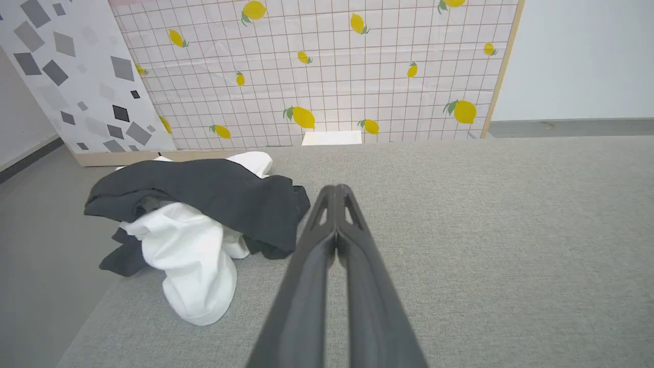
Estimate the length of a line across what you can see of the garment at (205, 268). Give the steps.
Real size: about 11.0 cm
Endpoints: (166, 205), (229, 306)
Apparent size = sqrt((229 - 166)^2 + (306 - 205)^2) = 119 px
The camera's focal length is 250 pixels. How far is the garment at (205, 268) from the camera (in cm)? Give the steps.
Distance = focal length * real size / apparent size = 250 * 11.0 / 119 = 23.1 cm
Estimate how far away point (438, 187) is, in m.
0.34
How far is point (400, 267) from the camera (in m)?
0.25
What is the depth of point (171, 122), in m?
1.03
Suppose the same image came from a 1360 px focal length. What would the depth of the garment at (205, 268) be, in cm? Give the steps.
Distance = focal length * real size / apparent size = 1360 * 11.0 / 119 = 125.7 cm
